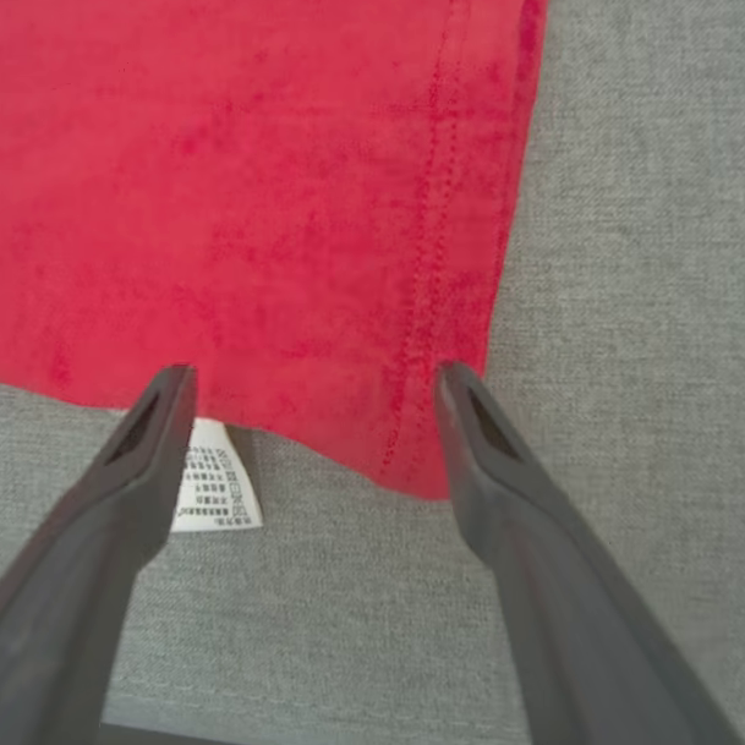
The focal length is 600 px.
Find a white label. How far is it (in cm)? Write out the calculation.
Position in the image: (217, 480)
Endpoints: (217, 421), (217, 531)
Apparent size = 531 - 421 = 110 px
True size ~ 2.4 cm
Depth = focal length * true size / apparent size = 600 * 2.4 / 110 = 13.1 cm
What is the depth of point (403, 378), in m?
0.129
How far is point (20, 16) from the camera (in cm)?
15.9
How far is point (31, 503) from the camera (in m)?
0.146
